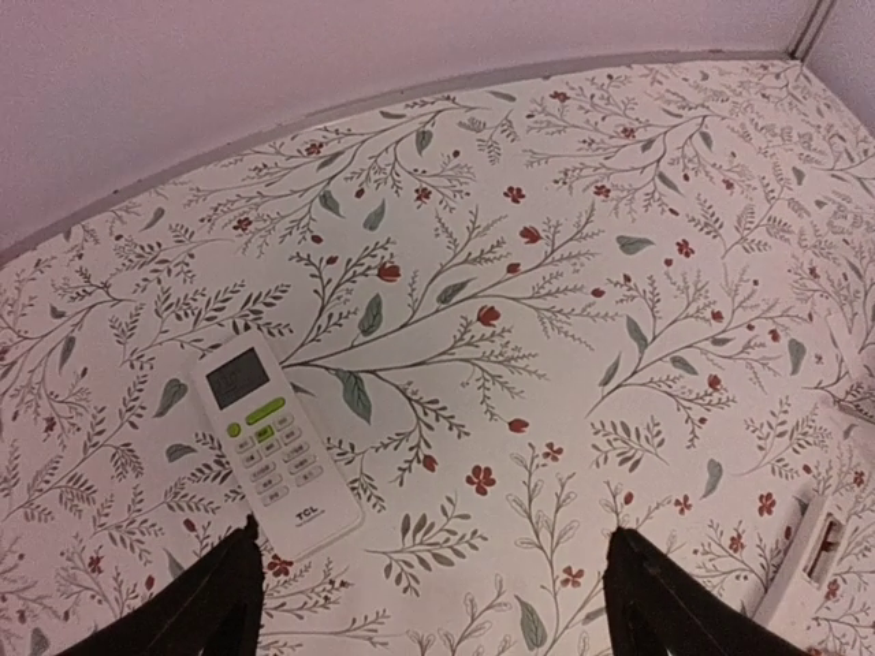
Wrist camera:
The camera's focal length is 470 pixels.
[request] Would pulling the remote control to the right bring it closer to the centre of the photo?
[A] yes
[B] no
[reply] A
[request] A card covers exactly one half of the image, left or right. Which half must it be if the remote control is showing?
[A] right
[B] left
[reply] A
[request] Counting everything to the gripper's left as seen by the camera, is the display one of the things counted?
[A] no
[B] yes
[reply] B
